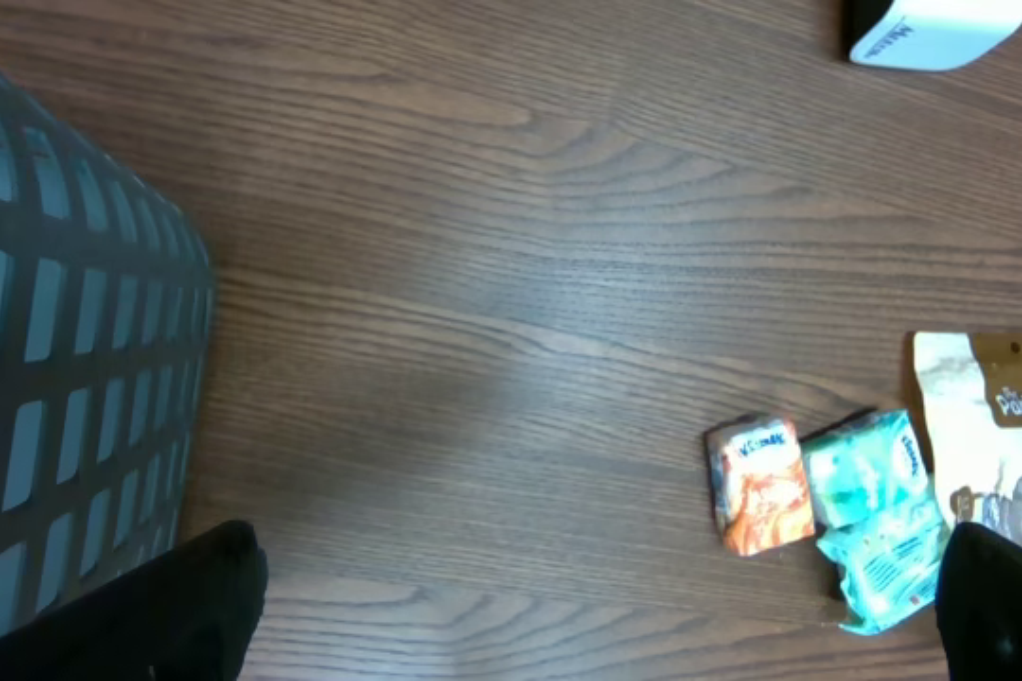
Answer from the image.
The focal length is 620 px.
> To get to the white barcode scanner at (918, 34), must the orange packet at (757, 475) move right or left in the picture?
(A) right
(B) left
A
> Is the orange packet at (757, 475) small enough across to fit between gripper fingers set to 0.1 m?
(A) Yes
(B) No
A
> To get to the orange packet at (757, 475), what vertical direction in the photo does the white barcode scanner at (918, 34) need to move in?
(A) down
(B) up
A
